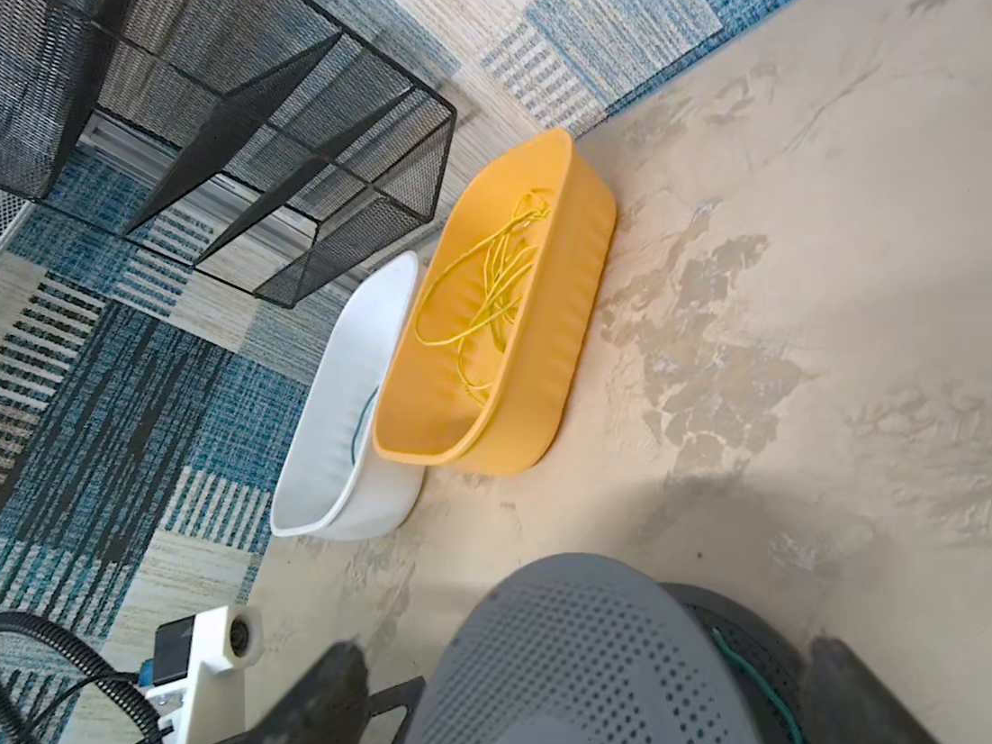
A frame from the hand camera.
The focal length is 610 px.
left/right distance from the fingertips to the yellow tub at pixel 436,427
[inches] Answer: Left: 4.6 in.
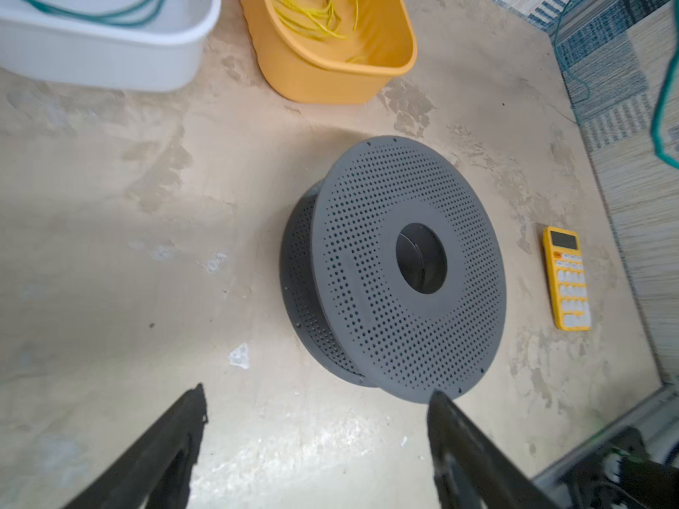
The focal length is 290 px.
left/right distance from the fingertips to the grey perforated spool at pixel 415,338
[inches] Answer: Right: 2.9 in.
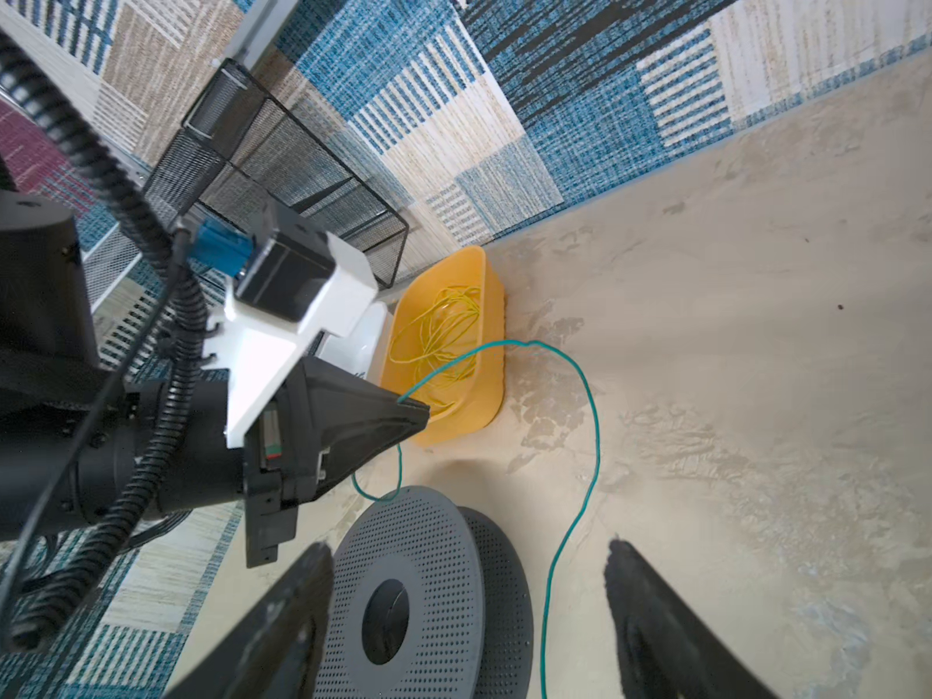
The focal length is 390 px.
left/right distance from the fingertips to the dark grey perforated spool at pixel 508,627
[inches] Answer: Right: 1.3 in.
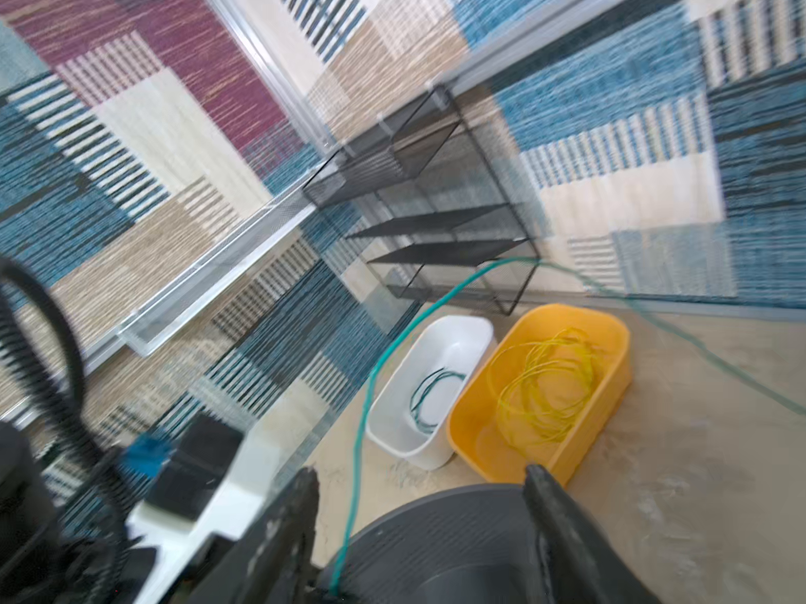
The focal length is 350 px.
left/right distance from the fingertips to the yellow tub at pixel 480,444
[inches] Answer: Right: 3.4 in.
